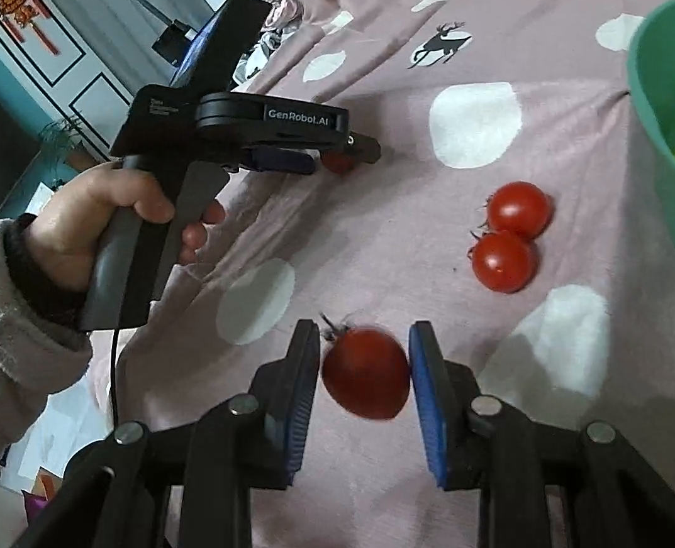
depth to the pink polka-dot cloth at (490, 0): 13.8 in
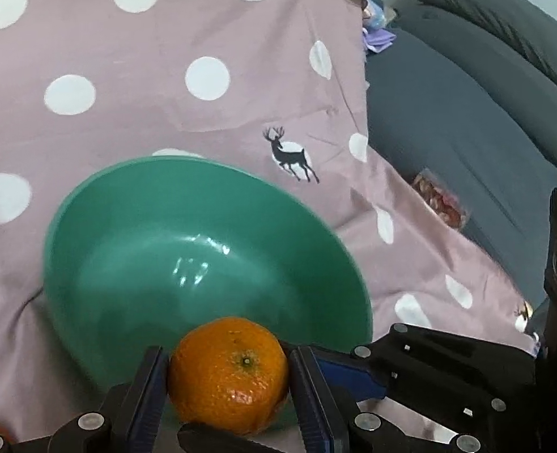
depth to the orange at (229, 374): 3.9 in
